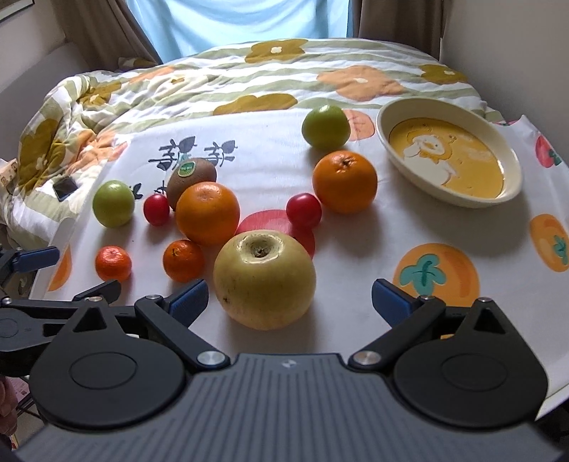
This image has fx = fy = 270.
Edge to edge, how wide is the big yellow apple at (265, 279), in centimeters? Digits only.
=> 6.9
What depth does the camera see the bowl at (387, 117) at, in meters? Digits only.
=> 0.303
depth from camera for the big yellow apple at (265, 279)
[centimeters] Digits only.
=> 15.8
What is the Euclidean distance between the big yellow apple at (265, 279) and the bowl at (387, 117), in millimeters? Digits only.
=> 261
